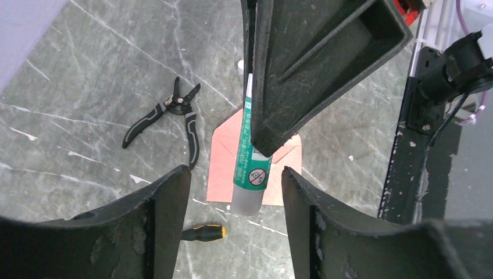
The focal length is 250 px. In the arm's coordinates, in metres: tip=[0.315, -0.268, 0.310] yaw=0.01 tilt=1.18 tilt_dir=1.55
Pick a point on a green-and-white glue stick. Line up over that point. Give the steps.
Green-and-white glue stick: pixel (252, 168)
Where the gripper would land: (235, 170)
Error right in the picture ≈ 0.008 m
Error up in the picture ≈ -0.002 m
Picture right, in the arm's axes = (cos(yaw), sin(yaw)) = (cos(0.01), sin(0.01)) = (1.000, 0.010)
Picture up, in the arm's axes = (-sin(yaw), cos(yaw)) = (-0.010, 1.000)
Move = error right × picture right + error up × picture up = 0.008 × (1.000, 0.010) + (-0.002) × (-0.010, 1.000) = (0.008, -0.002) m
Goal = tip + move = (0.315, -0.268) + (0.008, -0.002) = (0.323, -0.270) m
Distance to move = √(0.008² + (-0.002)²) = 0.008 m
Lined up before moving (within 0.02 m)? 0.008 < 0.02, so yes
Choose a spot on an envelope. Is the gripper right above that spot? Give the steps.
Envelope: pixel (286, 157)
Where the gripper would land: (235, 170)
Error right in the picture ≈ 0.101 m
Error up in the picture ≈ 0.079 m
Picture right, in the arm's axes = (cos(yaw), sin(yaw)) = (cos(0.01), sin(0.01)) = (1.000, 0.010)
Picture up, in the arm's axes = (-sin(yaw), cos(yaw)) = (-0.010, 1.000)
Move = error right × picture right + error up × picture up = 0.101 × (1.000, 0.010) + 0.079 × (-0.010, 1.000) = (0.100, 0.080) m
Goal = tip + move = (0.315, -0.268) + (0.100, 0.080) = (0.415, -0.188) m
Distance to move = √(0.100² + 0.080²) = 0.128 m
Lined up (within 0.02 m)? 0.128 ≥ 0.02, so no
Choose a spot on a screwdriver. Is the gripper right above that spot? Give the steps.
Screwdriver: pixel (207, 232)
Where the gripper would land: (235, 170)
Error right in the picture ≈ -0.035 m
Error up in the picture ≈ -0.051 m
Picture right, in the arm's axes = (cos(yaw), sin(yaw)) = (cos(0.01), sin(0.01)) = (1.000, 0.010)
Picture up, in the arm's axes = (-sin(yaw), cos(yaw)) = (-0.010, 1.000)
Move = error right × picture right + error up × picture up = -0.035 × (1.000, 0.010) + (-0.051) × (-0.010, 1.000) = (-0.034, -0.051) m
Goal = tip + move = (0.315, -0.268) + (-0.034, -0.051) = (0.281, -0.319) m
Distance to move = √((-0.034)² + (-0.051)²) = 0.061 m
Lined up (within 0.02 m)? 0.061 ≥ 0.02, so no
